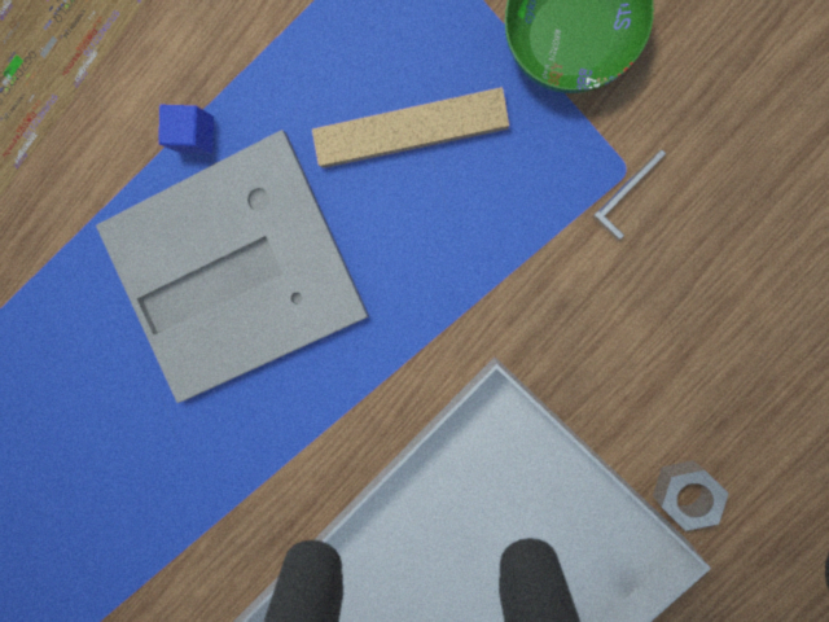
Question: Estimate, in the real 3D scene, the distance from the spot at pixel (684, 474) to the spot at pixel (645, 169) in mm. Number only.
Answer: 211

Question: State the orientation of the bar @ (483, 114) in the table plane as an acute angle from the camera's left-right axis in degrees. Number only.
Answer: 10

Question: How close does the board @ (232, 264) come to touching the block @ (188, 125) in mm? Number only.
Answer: 11

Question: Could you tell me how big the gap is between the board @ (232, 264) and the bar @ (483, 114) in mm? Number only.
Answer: 14

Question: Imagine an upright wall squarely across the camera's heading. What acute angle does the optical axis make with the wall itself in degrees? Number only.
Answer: 7

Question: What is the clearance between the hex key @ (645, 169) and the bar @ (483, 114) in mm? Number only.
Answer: 87

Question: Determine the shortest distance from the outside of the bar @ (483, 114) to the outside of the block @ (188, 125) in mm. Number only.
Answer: 79

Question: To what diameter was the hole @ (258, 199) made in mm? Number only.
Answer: 17

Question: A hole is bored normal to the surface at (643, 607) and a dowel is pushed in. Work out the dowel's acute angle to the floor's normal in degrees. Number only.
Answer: 90

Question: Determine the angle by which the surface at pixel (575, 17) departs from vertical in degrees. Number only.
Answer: 90

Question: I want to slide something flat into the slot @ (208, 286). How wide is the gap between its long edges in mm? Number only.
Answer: 31

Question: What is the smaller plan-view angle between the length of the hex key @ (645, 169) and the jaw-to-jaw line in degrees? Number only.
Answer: 46

